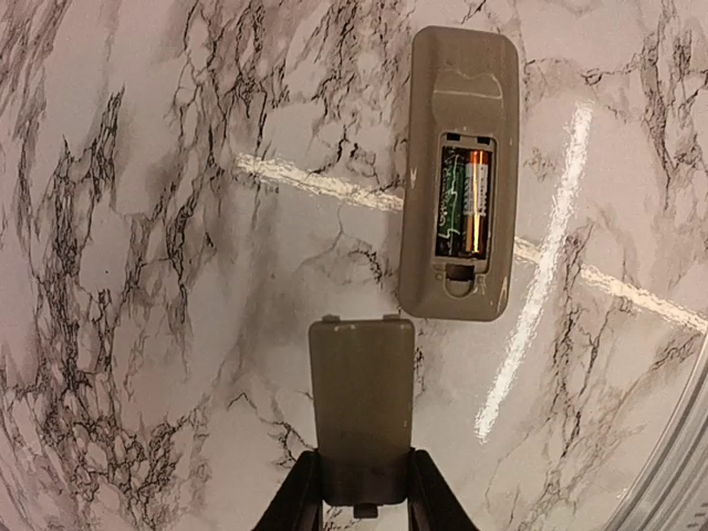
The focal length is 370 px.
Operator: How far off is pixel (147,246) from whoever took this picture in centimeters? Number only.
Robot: 18.3
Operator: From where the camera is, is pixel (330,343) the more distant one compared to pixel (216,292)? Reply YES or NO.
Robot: NO
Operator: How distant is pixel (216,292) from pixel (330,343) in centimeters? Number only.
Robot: 12.2
